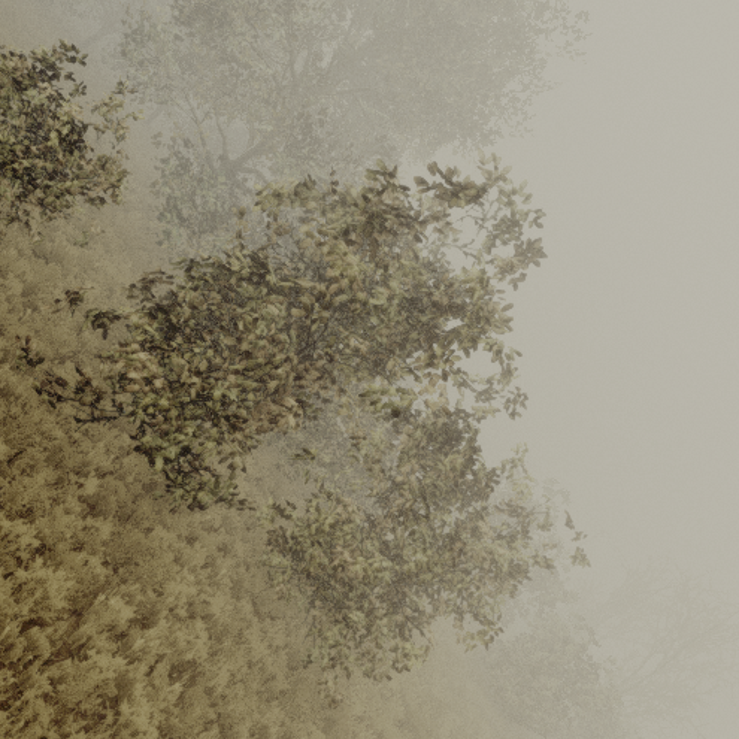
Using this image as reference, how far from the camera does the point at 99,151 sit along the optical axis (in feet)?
57.3

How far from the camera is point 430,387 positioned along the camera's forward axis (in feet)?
17.6

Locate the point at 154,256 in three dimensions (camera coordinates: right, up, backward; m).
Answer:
(-7.77, 4.09, -16.53)

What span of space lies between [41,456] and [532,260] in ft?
25.6

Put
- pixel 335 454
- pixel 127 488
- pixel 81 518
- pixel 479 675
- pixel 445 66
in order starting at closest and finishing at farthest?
1. pixel 81 518
2. pixel 127 488
3. pixel 335 454
4. pixel 445 66
5. pixel 479 675

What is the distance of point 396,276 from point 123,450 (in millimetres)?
5744

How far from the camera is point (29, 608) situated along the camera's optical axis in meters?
4.90

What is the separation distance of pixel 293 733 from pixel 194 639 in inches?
96.3

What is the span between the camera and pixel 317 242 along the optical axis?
5.72m

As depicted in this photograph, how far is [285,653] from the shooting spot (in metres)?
8.70

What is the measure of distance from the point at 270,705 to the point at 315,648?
103cm

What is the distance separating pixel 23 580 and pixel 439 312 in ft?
18.7

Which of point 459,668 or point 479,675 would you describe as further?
point 479,675

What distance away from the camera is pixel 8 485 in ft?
17.8

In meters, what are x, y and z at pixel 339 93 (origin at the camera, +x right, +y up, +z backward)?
(-1.22, 10.57, -18.24)

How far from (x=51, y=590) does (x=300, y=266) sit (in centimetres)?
720

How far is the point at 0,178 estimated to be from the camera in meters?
5.28

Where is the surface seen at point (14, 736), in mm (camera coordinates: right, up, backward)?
(-3214, -3313, -4036)

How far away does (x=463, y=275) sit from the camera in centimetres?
638

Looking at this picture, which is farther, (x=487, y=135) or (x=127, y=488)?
(x=487, y=135)

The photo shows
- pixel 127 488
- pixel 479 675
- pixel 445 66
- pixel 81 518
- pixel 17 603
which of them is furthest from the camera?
pixel 479 675

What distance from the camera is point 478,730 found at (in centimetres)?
1517
